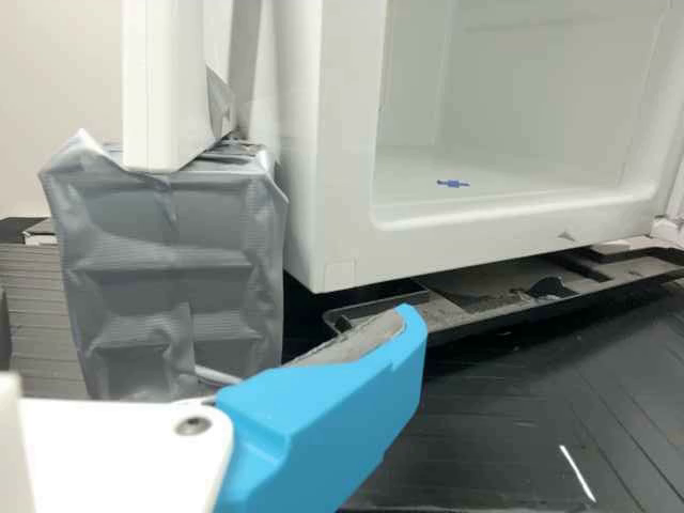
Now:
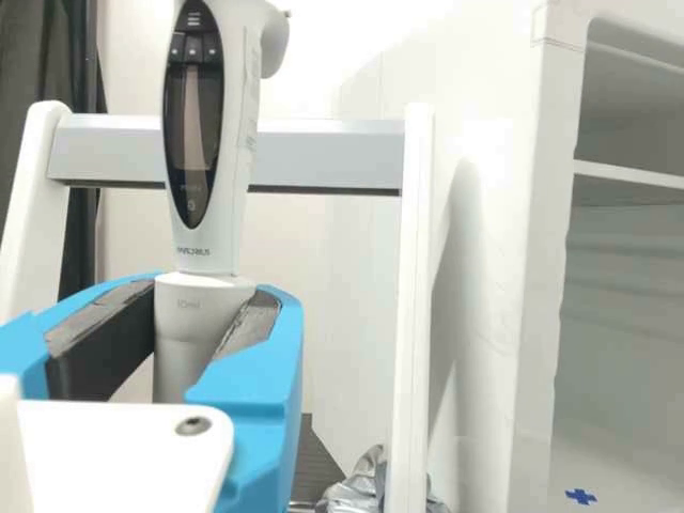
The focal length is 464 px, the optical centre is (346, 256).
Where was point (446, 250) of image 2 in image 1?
out of view
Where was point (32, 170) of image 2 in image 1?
out of view
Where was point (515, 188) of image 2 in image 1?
out of view
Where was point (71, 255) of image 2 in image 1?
out of view
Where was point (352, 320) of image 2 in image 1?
out of view
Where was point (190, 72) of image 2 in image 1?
out of view
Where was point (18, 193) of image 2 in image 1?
out of view
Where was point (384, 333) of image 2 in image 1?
out of view
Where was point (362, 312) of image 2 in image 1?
out of view
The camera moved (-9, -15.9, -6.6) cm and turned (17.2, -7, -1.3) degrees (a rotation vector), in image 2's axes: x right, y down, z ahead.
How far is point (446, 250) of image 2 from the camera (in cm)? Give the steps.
Match in image 1: out of view, so can't triangulate
Depth by eye ≈ 34.8 cm
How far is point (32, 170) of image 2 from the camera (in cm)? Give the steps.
Match in image 1: out of view, so can't triangulate
Depth by eye ≈ 32.7 cm
